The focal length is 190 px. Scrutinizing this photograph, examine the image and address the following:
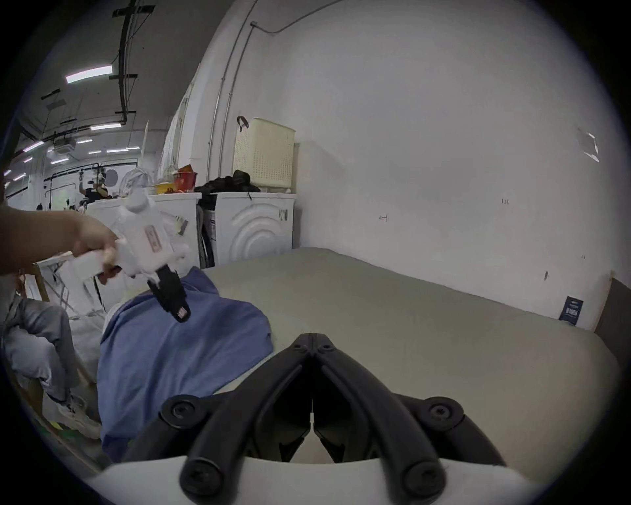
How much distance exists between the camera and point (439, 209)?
2.543ft

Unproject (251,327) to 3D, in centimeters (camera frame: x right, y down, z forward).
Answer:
(-15.4, 17.9, 40.7)

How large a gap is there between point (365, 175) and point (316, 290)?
2.418 ft

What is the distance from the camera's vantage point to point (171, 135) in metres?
1.818

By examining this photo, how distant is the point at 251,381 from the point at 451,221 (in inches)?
38.87

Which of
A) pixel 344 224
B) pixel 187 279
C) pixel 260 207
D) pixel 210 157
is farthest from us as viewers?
pixel 210 157

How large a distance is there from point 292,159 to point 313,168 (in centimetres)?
18.1

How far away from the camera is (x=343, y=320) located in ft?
1.602

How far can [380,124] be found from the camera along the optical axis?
2.847ft

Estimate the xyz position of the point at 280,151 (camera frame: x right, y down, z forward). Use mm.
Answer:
(-240, -702, 1156)

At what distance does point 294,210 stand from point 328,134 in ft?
2.040

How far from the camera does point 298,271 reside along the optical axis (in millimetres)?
821

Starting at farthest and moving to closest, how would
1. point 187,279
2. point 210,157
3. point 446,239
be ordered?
point 210,157 > point 446,239 > point 187,279

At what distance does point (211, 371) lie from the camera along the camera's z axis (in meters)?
0.273

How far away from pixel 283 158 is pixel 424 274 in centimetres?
115.0

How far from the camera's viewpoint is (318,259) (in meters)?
1.021

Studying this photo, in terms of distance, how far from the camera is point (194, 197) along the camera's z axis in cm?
73.5

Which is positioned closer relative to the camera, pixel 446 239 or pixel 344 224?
pixel 446 239

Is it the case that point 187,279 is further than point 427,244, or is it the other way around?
point 427,244

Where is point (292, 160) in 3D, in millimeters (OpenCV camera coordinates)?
(-178, -723, 1349)

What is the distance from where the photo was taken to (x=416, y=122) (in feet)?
2.414

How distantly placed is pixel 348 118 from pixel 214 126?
1291 mm

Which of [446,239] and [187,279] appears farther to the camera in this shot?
[446,239]
